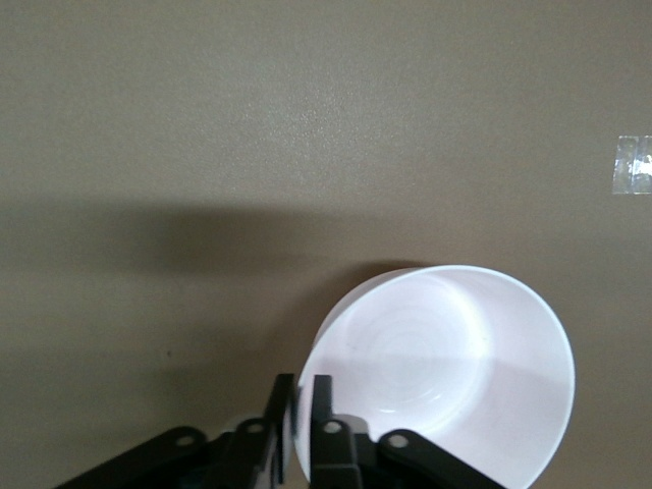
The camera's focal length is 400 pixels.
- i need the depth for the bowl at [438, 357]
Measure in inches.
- 8.0 inches
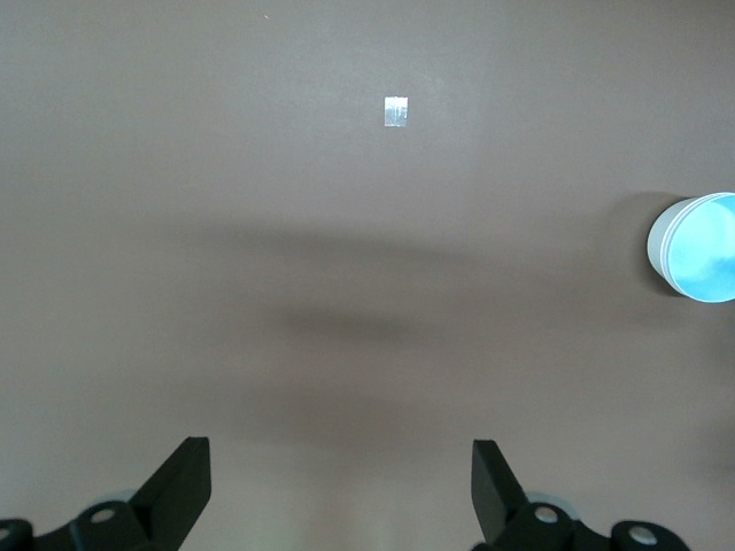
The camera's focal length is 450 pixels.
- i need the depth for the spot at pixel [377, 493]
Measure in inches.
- 24.4 inches
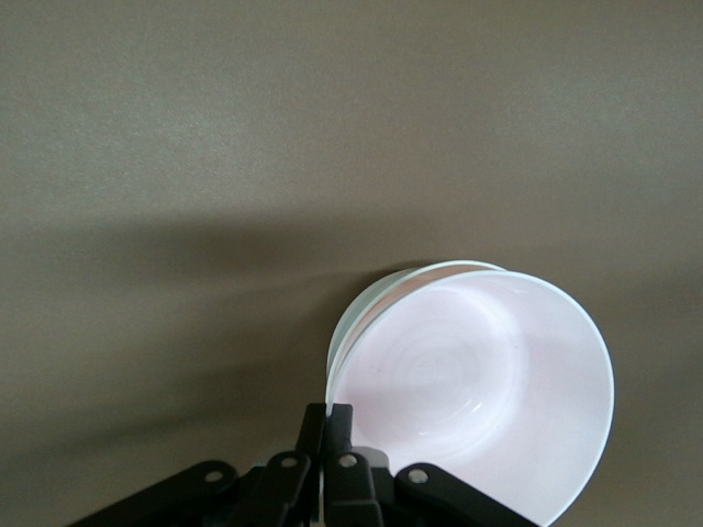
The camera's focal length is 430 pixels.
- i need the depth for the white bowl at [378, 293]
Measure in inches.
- 7.8 inches
